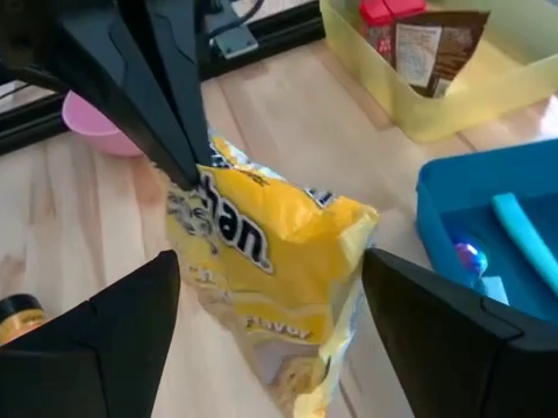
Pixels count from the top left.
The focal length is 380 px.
[request] What is the depth value of the yellow snack bag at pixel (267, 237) in millimeters?
[reply] It's 105 millimeters away.
[request] Need the left-right offset of the yellow snack bag wrt the fingertips. Report lengths in millimeters.
[reply] My estimate is 4 millimeters to the left.
[request] From the wrist camera view, how far is the brown packet at pixel (436, 35) from the fingertips in millimeters?
[reply] Estimated at 339 millimeters.
[request] Tell me whether the hand should shift up or down, as the wrist camera sees it, to point at the yellow snack bag.
[reply] Go up.
